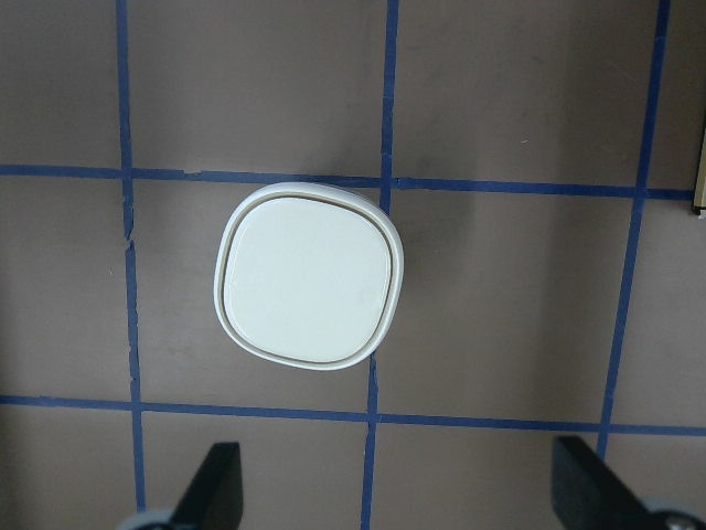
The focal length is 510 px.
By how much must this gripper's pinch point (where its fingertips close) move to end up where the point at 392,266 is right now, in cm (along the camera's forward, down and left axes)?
(19.8, -5.6, -1.2)

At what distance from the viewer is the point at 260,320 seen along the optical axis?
36.4cm

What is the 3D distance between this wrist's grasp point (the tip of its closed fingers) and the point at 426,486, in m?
0.430

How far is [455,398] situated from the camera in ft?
1.717

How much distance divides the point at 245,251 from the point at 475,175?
23.7 centimetres

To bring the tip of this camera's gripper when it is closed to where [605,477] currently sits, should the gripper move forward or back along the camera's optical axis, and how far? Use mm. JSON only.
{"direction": "back", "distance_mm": 40}

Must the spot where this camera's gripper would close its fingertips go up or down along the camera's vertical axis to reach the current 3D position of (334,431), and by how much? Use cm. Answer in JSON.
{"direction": "down", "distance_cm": 11.7}

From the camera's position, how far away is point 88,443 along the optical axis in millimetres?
543

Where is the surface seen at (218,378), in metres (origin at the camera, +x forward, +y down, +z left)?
(0.524, 0.120, 0.145)

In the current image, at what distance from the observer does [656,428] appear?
20.71 inches

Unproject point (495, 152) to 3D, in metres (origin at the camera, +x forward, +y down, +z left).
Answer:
(0.473, -0.101, -0.126)

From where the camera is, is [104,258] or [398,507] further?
[398,507]

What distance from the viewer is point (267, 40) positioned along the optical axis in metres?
0.456

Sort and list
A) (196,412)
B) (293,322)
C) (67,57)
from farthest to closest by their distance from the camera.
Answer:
(196,412)
(67,57)
(293,322)

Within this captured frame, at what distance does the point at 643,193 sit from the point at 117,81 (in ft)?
1.631

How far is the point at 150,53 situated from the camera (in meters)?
0.457

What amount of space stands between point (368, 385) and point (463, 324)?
0.115 metres

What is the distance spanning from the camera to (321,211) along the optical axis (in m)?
0.346

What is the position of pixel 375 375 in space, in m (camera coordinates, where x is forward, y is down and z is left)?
(0.520, 0.117, -0.016)

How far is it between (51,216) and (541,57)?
1.582 feet

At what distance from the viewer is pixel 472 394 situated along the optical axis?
1.714 ft

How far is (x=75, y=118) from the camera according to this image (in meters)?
0.471

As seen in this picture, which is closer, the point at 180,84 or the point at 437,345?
the point at 180,84

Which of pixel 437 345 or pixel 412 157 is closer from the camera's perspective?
pixel 412 157

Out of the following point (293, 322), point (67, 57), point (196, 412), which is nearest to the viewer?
point (293, 322)

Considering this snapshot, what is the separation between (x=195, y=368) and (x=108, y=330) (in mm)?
95

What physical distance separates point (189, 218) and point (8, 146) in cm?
18.1
